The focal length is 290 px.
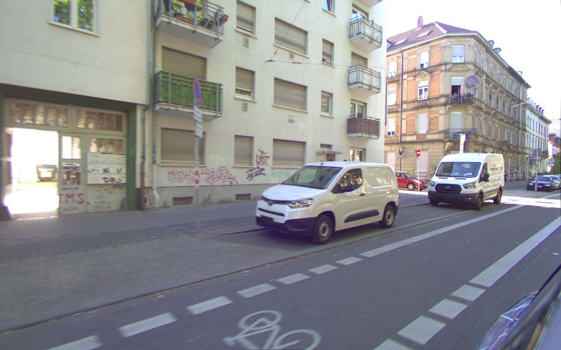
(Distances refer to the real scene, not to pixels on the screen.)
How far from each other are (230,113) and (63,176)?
6.04m

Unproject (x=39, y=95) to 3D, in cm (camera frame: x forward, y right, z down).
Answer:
(803, -656, -203)

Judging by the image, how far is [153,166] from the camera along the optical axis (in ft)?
32.5

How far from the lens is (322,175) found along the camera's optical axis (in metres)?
8.52

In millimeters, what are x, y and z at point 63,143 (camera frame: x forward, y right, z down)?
(8699, -6400, -823)

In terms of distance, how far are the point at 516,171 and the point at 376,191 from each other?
160ft

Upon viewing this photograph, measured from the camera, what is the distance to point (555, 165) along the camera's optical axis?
66.9m

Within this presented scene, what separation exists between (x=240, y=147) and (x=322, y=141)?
5066 mm

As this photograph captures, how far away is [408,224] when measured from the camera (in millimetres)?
8467

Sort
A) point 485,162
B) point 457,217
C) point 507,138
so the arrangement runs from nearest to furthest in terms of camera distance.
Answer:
point 457,217
point 485,162
point 507,138

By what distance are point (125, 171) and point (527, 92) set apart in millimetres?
59592

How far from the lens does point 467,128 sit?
29.9 meters

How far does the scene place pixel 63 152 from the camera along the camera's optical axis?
8689mm

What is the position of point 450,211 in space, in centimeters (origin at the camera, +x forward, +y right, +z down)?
(1123, 674, 149)

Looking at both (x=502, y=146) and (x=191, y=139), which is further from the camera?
(x=502, y=146)

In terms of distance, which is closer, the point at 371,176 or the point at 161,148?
the point at 371,176

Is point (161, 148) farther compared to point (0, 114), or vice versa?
point (161, 148)

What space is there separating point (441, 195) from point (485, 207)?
6.75 feet

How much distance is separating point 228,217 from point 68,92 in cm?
579

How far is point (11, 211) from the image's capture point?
26.0ft

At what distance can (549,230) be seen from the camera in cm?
761

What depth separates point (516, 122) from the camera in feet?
138

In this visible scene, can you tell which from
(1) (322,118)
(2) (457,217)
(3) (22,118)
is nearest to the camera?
(3) (22,118)
